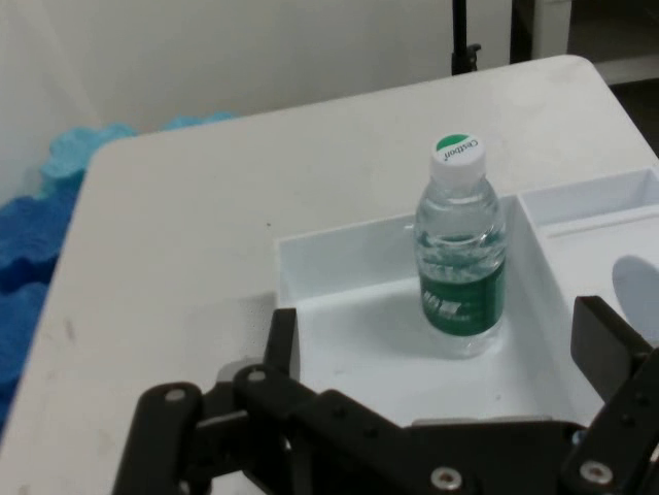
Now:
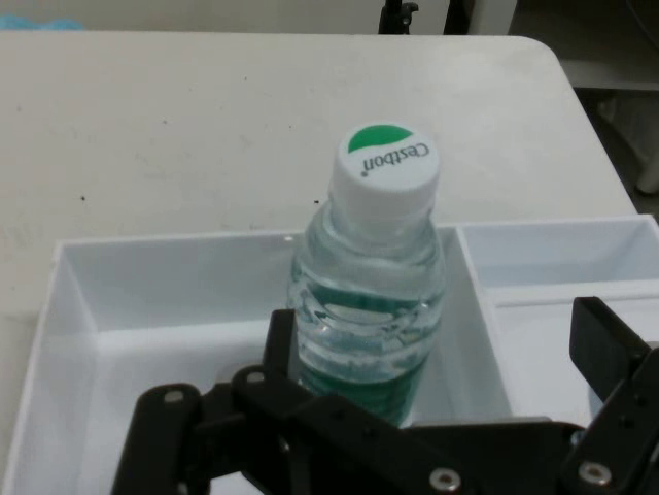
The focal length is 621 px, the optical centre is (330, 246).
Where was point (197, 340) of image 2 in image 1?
[361, 295]
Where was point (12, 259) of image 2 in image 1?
[238, 266]
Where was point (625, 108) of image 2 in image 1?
out of view
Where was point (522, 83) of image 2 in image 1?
[568, 90]
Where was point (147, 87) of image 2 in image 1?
[294, 146]
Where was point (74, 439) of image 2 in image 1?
[303, 353]
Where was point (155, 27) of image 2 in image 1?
[273, 102]
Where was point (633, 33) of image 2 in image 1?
out of view
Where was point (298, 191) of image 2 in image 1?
[409, 196]
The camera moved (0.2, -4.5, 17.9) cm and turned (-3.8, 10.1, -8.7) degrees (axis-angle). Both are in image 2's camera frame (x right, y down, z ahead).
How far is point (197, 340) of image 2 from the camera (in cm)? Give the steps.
Match in image 1: (361, 295)
Lens distortion: small
Corrected for the turn = (361, 295) rotated by (3.8, -10.1, 8.7) degrees = (247, 250)
Parallax in y = 250 − 340 = -90 px
Pixels from centre = 250 − 246 = 4 px
Depth = (focal length × move down − pixels from centre × move ahead) / parallax = (621 × (-4.5) − 4 × 17.9) / (-90) = (-2794.5 − 71.6) / (-90) = -2866.1 / (-90) = 31.8 cm
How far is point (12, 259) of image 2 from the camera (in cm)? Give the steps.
Match in image 1: (238, 266)
Lens distortion: small
Corrected for the turn = (238, 266) rotated by (3.8, -10.1, 8.7) degrees = (123, 201)
Parallax in x = 123 − 12 = 111 px
Pixels from centre = 123 − 330 = -207 px
Depth = (focal length × move right − pixels from centre × move ahead) / parallax = (621 × 0.2 − (-207) × 17.9) / 111 = (124.2 − (-3705.3)) / 111 = 3829.5 / 111 = 34.5 cm
